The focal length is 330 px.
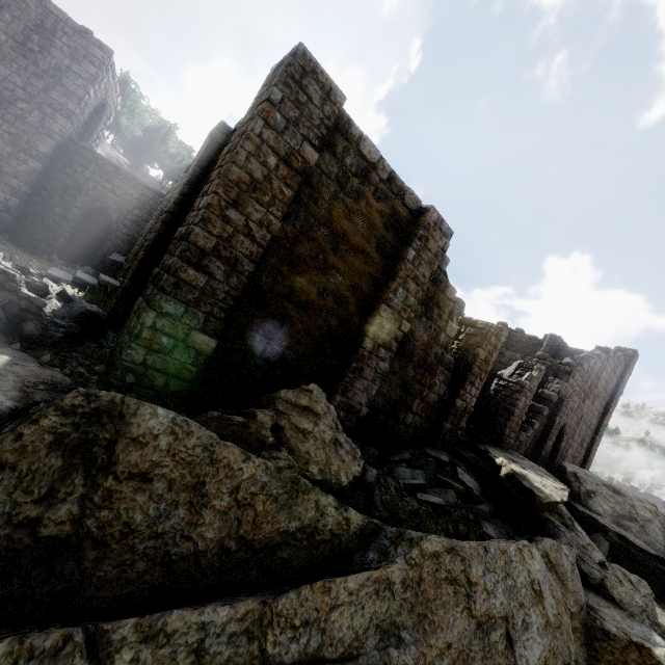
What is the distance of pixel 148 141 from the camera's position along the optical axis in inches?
2239

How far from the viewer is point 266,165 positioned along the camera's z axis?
632 cm

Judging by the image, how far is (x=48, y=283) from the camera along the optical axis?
27.0 ft

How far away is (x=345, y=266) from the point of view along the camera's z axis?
812cm

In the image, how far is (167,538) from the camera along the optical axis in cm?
420

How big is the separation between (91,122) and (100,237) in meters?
6.51

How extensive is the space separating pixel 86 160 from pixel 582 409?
32.8 metres

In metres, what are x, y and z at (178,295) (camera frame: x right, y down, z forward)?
(-2.75, -0.66, 5.93)

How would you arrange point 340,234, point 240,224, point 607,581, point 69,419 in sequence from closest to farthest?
point 69,419 → point 240,224 → point 340,234 → point 607,581

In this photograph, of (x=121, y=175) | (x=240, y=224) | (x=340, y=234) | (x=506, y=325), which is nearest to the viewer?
(x=240, y=224)

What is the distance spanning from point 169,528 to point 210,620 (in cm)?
114

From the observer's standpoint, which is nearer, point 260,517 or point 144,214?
point 260,517

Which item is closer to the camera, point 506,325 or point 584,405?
point 584,405

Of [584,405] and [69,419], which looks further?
[584,405]

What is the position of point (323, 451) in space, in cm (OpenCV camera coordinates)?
(-15, 208, 580)

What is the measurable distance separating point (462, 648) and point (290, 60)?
10.4m

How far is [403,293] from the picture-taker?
29.8 feet

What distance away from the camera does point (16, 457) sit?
12.3 feet

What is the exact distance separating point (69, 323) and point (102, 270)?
1469 centimetres

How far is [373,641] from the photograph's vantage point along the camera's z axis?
459cm

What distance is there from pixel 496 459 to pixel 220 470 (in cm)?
1025

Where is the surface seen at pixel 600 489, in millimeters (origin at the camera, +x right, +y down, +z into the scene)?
(13680, 8048, 17000)

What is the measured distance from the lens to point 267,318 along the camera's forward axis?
7.27 meters
